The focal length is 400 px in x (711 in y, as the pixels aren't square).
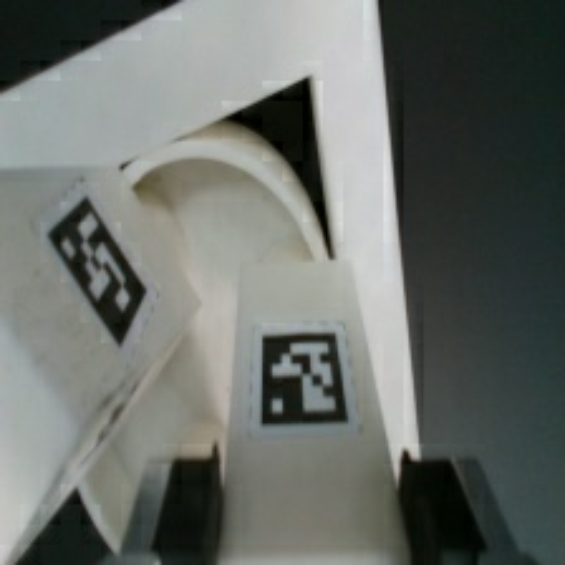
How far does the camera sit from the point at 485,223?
6.38 inches

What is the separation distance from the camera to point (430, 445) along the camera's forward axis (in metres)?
0.182

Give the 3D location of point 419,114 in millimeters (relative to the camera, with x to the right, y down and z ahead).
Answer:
(51, -35, 153)

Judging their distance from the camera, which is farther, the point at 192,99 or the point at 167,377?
the point at 167,377

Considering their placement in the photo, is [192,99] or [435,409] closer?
[192,99]

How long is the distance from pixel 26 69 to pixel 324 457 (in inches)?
5.41

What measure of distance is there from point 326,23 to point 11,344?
0.301 ft

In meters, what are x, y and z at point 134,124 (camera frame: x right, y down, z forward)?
(-0.046, -0.026, 0.122)

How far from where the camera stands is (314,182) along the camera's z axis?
156 mm

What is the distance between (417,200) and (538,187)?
0.160ft

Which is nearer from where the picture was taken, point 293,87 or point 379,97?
point 379,97

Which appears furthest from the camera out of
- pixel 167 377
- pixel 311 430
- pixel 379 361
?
pixel 167 377

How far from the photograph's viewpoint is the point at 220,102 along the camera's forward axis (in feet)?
0.399

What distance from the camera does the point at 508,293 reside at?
0.169 meters

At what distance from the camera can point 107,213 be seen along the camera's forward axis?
0.345ft

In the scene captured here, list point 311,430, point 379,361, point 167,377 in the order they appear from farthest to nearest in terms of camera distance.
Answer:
point 167,377 → point 379,361 → point 311,430

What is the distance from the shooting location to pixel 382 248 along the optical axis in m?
0.132

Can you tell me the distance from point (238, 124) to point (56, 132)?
55 millimetres

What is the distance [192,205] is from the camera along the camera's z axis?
148 mm

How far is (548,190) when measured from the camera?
0.526ft

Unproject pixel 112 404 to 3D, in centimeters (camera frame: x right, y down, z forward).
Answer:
(-3.6, 1.5, 8.3)

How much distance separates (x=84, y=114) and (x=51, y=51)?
37 millimetres
